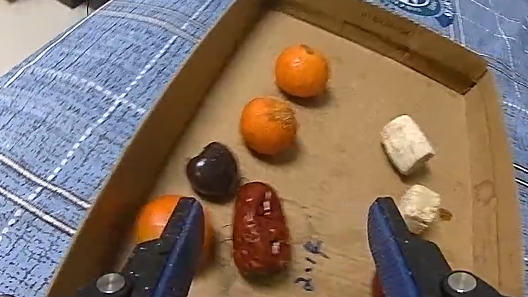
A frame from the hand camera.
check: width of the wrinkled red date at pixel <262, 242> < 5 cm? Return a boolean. true
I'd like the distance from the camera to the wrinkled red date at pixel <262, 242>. about 15.8 cm
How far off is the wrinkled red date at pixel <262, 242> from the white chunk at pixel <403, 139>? about 11.5 cm
